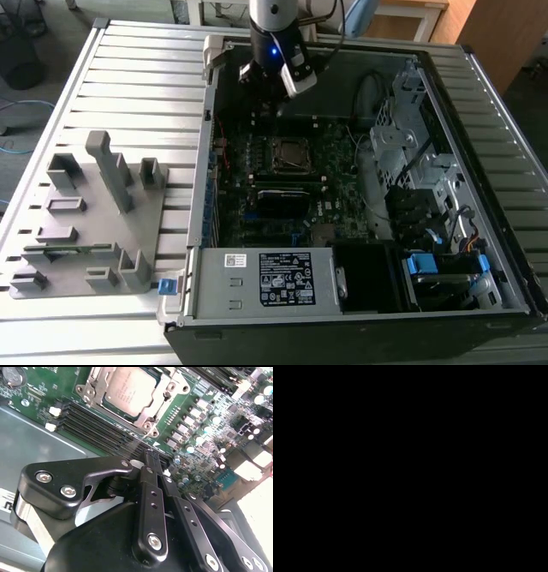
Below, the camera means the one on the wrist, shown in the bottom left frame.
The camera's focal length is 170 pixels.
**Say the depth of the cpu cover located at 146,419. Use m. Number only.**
0.181

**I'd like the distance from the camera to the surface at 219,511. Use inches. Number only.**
8.1

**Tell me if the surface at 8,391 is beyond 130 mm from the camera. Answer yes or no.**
Yes.

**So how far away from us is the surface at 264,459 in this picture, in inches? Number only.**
6.7

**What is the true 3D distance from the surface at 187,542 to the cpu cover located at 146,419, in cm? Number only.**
13.7

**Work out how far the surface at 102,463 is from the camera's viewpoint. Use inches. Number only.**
4.1

